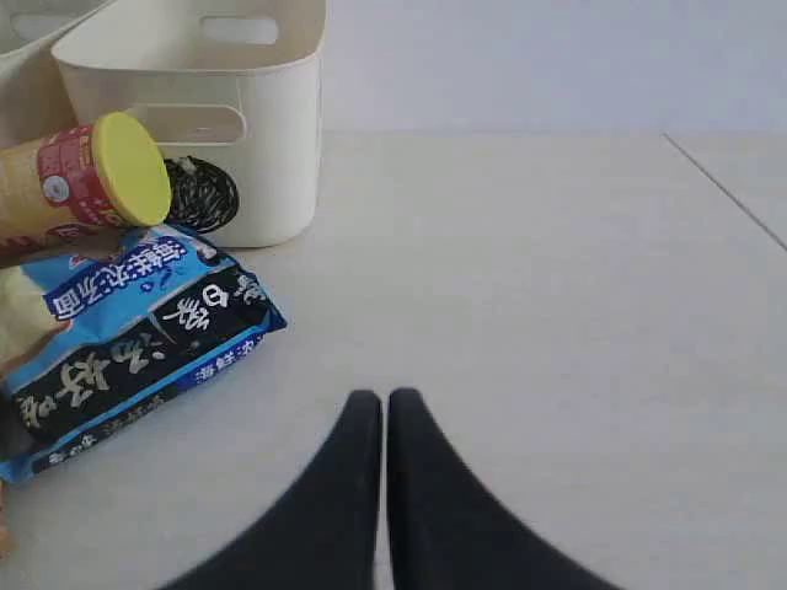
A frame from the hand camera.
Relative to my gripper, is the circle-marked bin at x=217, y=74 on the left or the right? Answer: left
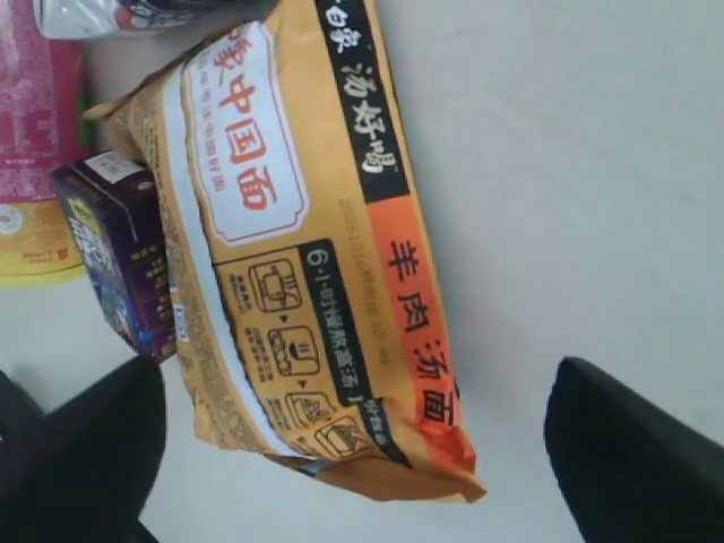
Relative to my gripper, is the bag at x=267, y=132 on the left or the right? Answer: left
